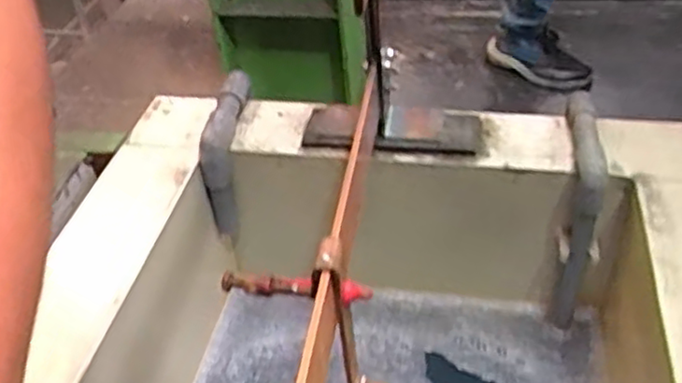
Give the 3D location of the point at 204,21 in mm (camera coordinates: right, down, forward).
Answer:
(-388, -483, 1982)

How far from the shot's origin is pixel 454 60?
6.123 feet

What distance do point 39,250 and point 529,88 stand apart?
67.75 inches

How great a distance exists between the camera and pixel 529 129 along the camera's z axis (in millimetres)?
841

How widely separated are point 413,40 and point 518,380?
49.00 inches

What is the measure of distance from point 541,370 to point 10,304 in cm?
70.8

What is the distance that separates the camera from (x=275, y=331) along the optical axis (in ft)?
2.91

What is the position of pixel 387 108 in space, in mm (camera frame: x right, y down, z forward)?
(52, -94, 794)

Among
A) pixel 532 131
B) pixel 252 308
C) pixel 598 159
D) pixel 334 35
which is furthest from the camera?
pixel 334 35

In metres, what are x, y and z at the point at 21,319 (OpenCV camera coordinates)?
(-0.115, 0.046, 0.252)

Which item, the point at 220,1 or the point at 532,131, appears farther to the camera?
the point at 220,1

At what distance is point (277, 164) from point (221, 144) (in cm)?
7.3

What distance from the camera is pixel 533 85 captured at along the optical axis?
1.83 m

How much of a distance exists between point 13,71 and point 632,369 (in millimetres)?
766

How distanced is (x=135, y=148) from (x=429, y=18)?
142.2cm

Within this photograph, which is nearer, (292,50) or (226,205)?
(226,205)

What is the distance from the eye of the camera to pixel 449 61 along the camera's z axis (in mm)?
1900

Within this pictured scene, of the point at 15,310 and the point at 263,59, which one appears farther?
the point at 263,59

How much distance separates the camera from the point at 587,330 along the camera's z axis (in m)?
0.87

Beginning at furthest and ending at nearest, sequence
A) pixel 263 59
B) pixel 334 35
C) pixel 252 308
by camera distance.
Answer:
pixel 263 59 > pixel 334 35 > pixel 252 308

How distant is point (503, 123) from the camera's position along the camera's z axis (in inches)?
33.68

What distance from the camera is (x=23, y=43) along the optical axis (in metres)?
0.28

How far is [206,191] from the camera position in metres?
0.85
